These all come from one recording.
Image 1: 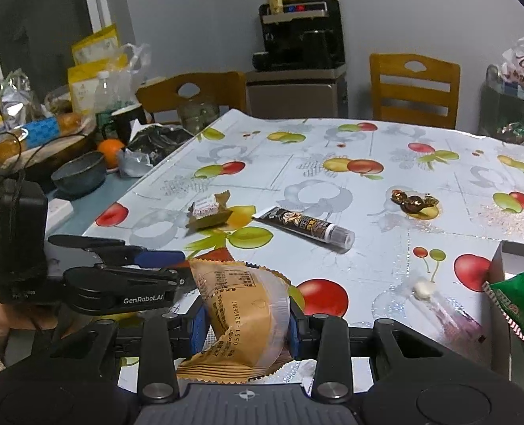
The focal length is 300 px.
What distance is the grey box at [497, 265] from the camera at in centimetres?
20.8 cm
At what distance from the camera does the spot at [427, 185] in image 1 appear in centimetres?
39.8 cm
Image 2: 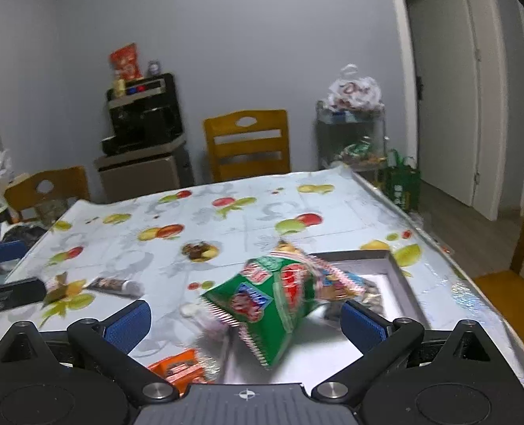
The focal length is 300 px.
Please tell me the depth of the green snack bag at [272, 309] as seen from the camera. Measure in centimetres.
24.2 cm
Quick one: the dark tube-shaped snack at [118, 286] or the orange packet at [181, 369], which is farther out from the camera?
the dark tube-shaped snack
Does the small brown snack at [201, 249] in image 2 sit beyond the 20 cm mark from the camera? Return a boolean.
true
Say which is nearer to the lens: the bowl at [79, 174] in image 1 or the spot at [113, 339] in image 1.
the spot at [113, 339] in image 1
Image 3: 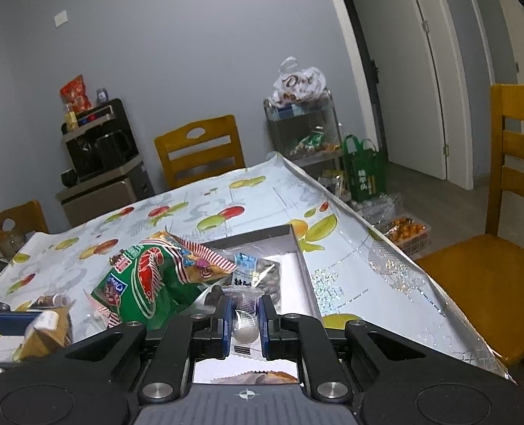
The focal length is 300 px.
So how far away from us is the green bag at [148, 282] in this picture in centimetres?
22.6 cm
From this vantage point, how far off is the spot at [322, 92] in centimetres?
134.2 cm
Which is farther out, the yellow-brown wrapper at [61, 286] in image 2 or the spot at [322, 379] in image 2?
the yellow-brown wrapper at [61, 286] in image 2
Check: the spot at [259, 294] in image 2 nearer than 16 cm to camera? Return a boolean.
false
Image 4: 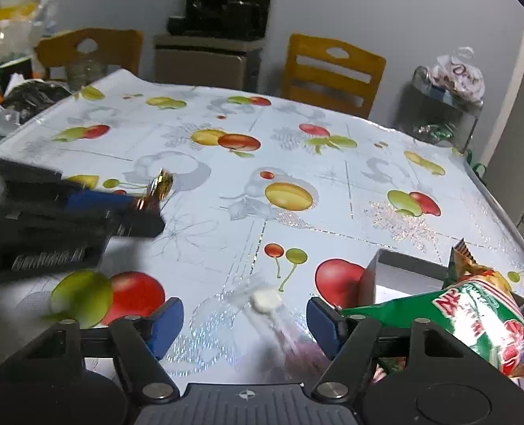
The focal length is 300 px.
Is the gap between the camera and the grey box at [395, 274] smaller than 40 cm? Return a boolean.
true
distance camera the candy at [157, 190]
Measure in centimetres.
20.3 cm
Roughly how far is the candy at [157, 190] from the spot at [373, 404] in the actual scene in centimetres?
19.2 cm
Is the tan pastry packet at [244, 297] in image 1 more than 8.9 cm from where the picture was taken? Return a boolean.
true
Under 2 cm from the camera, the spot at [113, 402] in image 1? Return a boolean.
false
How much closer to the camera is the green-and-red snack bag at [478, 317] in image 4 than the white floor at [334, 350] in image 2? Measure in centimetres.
15.7 cm
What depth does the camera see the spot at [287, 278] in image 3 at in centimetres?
30.6 cm
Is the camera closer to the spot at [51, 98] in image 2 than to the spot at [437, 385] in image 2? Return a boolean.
false
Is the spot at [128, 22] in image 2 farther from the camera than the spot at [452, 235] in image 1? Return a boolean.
true
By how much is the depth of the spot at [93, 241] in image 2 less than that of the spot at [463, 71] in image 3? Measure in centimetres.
100.6 cm
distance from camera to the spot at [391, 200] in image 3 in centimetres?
163.7 cm
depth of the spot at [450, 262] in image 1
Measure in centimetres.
26.5 cm
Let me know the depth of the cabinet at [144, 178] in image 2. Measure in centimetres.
128.8 cm
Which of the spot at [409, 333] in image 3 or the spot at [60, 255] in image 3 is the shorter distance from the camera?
the spot at [409, 333] in image 3
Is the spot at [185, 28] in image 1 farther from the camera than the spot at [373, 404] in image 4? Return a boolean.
true
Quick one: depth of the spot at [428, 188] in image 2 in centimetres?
259.4 cm
